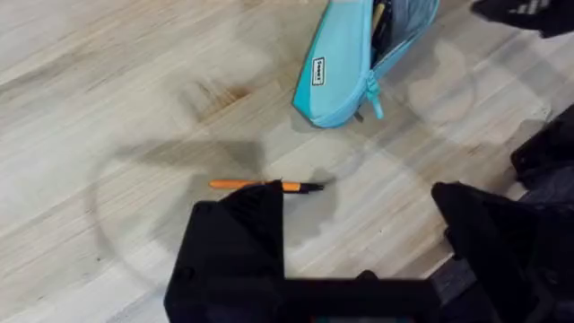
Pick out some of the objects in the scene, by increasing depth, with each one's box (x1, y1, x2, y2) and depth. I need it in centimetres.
1. turquoise pencil case: [292, 0, 439, 127], 37.4 cm
2. orange pen: [209, 179, 324, 194], 42.3 cm

